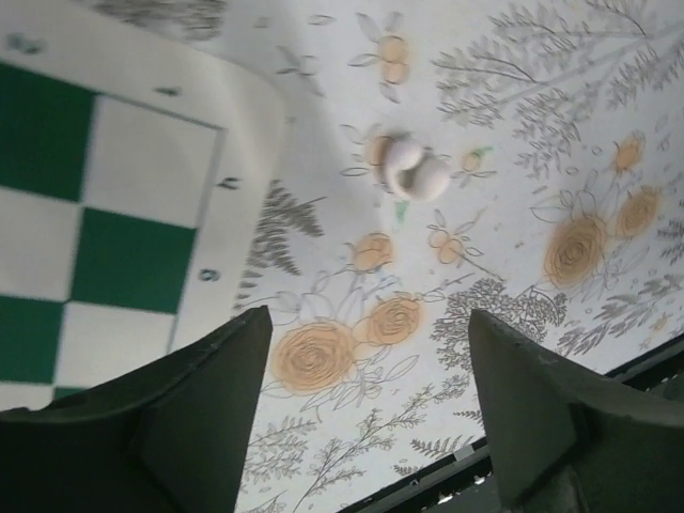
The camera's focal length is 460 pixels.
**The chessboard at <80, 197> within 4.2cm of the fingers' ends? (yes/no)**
no

